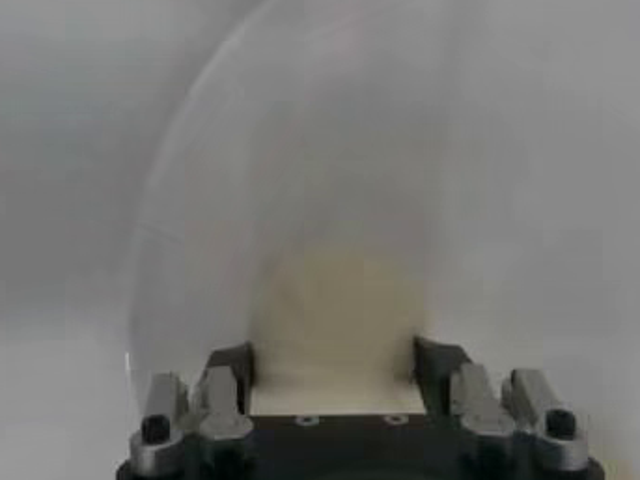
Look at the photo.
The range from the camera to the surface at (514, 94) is 0.265 m.
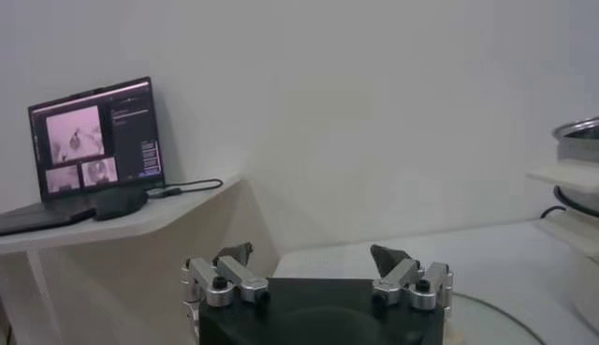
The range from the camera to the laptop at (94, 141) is 0.720 m.
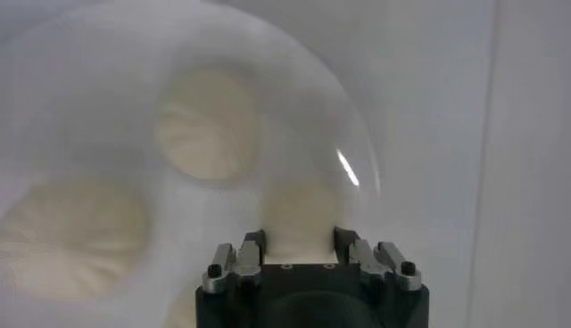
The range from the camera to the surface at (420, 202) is 0.337 m.
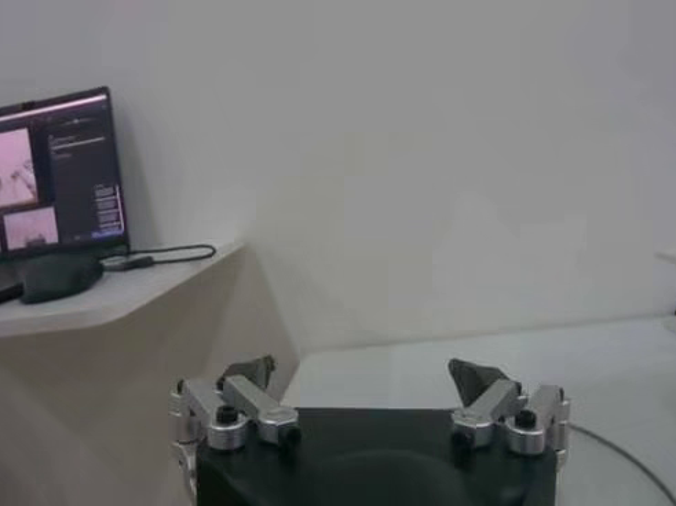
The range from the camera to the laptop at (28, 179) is 0.710 m.
